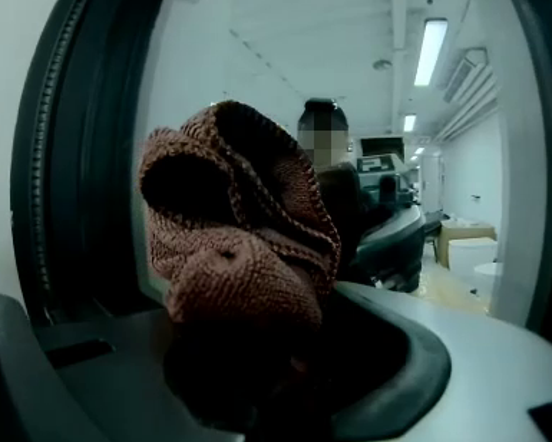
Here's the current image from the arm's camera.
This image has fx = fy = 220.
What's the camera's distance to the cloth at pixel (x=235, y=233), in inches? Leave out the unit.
2.7
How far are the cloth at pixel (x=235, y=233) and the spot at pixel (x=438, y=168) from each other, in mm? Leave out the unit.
5122
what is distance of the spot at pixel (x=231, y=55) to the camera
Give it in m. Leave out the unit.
2.062
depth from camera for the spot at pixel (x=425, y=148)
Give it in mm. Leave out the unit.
3842
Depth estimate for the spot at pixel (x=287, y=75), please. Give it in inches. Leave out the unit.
103.3
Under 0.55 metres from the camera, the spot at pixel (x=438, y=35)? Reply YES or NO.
NO
